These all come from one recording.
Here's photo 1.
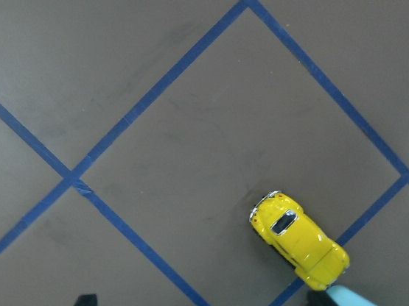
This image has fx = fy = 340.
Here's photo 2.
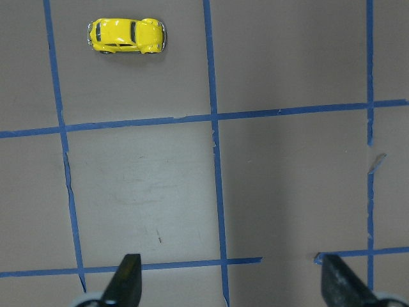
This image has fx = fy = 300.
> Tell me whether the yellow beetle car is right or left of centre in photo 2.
left
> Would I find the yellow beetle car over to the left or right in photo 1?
right
